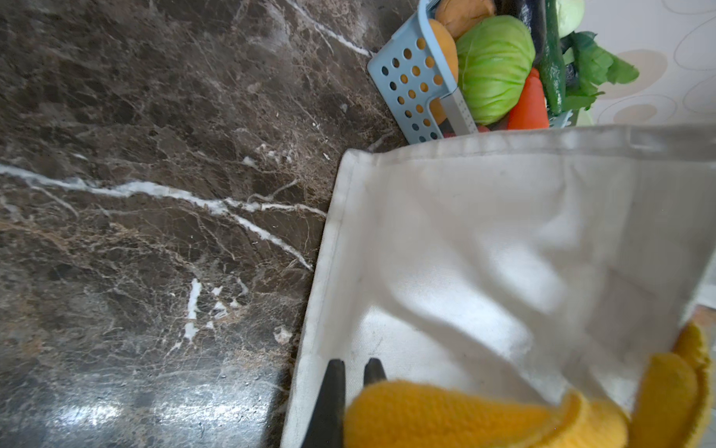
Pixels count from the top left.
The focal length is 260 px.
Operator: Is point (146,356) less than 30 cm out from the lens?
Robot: Yep.
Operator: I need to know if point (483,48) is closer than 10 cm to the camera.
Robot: Nope.
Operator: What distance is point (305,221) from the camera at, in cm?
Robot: It's roughly 23.1 cm from the lens.
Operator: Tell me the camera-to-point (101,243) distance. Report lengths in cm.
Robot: Looks like 15.6 cm.
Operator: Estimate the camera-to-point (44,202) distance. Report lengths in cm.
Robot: I'd say 14.3 cm.
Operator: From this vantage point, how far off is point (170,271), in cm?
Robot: It's roughly 17.6 cm from the lens.
